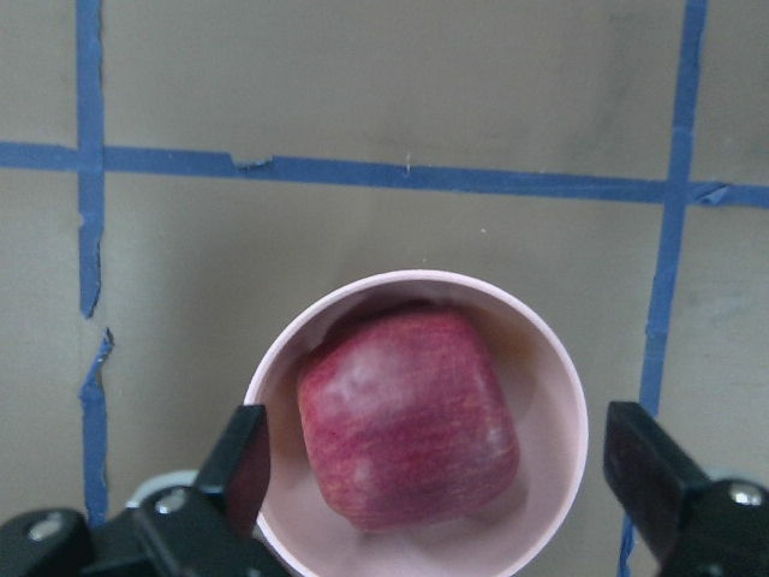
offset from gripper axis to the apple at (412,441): 0.6 cm left; 1.4 cm down.
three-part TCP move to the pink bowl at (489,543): 2.3 cm right; 6.7 cm down; 3.9 cm forward.
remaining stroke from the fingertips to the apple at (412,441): 1.5 cm.
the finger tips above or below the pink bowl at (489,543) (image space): Above.
